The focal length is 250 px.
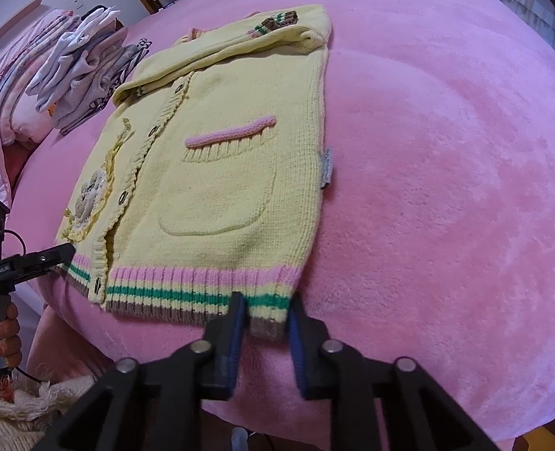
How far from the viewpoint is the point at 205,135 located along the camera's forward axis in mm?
162

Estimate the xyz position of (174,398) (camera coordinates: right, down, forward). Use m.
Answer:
(-0.028, 0.048, 0.051)

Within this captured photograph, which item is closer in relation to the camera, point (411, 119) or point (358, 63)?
point (411, 119)

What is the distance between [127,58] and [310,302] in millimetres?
666

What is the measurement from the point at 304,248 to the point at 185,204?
83 millimetres

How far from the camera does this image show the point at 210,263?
0.404 ft

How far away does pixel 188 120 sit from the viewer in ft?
0.619

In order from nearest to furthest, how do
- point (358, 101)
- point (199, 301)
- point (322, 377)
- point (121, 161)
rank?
1. point (322, 377)
2. point (199, 301)
3. point (358, 101)
4. point (121, 161)

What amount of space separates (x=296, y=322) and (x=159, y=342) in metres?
0.096

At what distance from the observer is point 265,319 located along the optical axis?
100mm

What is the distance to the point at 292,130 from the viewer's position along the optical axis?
0.140 m

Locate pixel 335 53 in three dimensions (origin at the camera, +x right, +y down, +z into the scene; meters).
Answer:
(0.055, -0.158, 0.182)

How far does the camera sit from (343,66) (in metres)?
0.169

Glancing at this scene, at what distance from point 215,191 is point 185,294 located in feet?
0.204

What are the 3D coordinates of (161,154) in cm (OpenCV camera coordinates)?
(-9.3, -5.8, 17.8)

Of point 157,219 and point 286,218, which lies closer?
point 286,218

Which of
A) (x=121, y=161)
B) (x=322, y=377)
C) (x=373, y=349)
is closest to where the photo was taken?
(x=322, y=377)

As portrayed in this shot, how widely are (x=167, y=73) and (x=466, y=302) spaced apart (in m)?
0.352

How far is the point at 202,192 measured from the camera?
14.6 centimetres

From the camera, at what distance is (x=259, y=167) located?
0.138 meters

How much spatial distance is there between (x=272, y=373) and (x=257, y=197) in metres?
0.091

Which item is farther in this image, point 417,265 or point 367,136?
point 367,136

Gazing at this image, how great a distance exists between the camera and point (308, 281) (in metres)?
0.114
